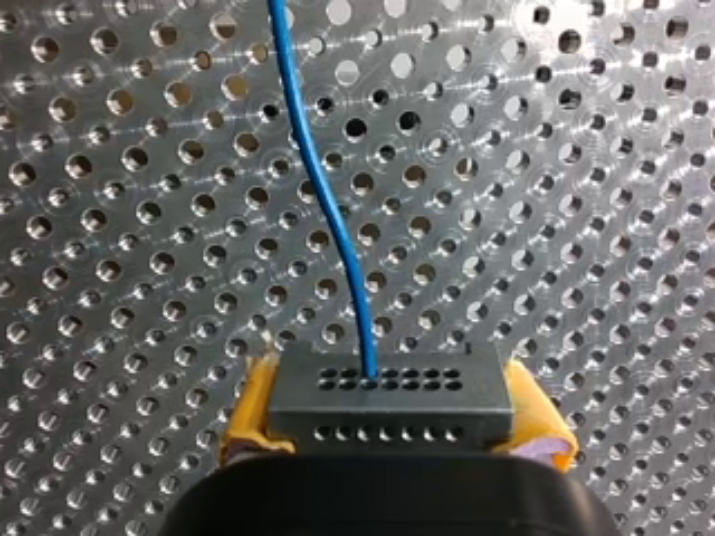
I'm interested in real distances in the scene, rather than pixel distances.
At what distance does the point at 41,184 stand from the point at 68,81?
38 millimetres

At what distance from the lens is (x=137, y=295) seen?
0.265 metres

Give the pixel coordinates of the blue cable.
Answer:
(322, 190)

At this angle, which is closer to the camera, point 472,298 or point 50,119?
point 50,119

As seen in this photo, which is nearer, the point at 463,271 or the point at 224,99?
the point at 224,99

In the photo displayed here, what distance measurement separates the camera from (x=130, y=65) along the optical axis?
237mm

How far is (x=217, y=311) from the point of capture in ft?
0.882

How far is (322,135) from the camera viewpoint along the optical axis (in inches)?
9.78

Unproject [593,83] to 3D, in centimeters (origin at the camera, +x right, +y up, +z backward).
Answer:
(8.7, 6.8, -24.8)

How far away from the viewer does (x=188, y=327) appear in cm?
27.0

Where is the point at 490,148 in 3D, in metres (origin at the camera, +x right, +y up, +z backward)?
(0.050, 0.045, -0.254)

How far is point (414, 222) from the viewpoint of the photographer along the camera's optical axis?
10.42 inches

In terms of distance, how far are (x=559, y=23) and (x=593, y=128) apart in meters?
0.041

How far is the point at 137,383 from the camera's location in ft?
0.909

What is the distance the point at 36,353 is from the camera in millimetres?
270

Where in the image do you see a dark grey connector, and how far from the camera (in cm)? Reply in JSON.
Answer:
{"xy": [389, 387], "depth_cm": 11.5}

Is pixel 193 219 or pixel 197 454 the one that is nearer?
pixel 193 219

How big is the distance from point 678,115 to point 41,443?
0.287 metres

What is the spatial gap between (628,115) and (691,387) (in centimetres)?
12.8
